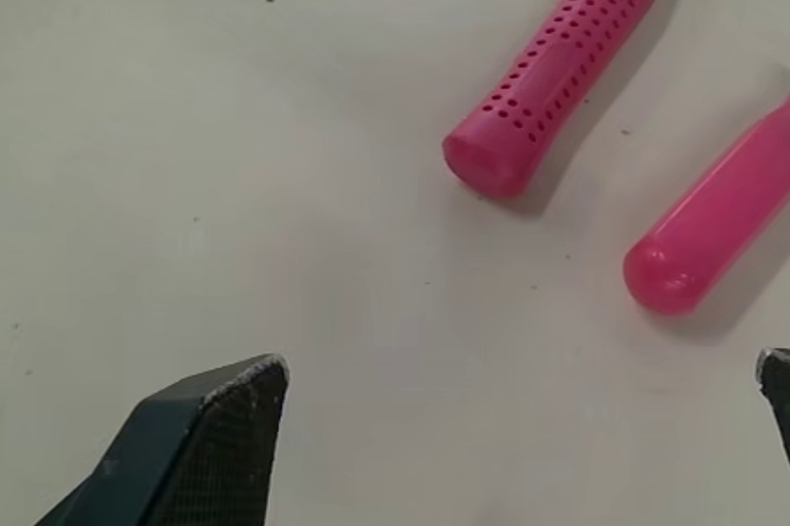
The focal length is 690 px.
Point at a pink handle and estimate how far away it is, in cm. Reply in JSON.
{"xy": [496, 148], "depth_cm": 16.8}
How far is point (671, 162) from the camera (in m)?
0.181
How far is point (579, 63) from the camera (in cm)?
18.1
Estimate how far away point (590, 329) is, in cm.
16.3
